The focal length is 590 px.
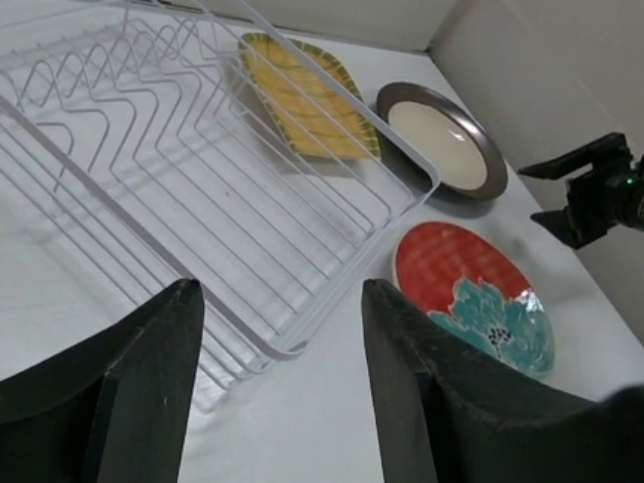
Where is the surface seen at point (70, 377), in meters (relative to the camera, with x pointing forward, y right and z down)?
(0.083, -0.036, 0.020)

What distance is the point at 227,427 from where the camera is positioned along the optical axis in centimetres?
43.4

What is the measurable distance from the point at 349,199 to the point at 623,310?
1.566ft

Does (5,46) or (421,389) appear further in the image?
(5,46)

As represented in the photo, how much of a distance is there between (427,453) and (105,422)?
43 millimetres

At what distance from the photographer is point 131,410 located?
0.09m

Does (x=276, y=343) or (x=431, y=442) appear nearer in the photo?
(x=431, y=442)

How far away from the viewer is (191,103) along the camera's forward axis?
24.95 inches

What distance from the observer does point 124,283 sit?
463 millimetres

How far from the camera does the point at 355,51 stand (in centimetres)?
91.2

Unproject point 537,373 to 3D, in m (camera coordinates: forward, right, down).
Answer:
(0.627, 0.228, 0.139)

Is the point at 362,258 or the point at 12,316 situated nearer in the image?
the point at 12,316

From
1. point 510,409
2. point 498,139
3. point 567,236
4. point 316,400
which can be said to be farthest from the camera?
point 498,139

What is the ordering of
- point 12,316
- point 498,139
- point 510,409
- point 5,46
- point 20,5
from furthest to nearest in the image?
point 498,139, point 20,5, point 5,46, point 12,316, point 510,409

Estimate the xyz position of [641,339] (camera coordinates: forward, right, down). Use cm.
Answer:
(85.0, 45.8, 14.0)

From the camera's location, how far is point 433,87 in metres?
0.97

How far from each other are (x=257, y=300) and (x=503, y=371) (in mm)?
442

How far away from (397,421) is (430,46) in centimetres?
107.8

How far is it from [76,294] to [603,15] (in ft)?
2.63

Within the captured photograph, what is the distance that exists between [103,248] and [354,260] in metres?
0.25

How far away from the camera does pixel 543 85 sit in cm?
92.3

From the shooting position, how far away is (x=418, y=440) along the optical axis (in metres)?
0.08

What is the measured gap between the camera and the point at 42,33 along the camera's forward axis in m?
0.59
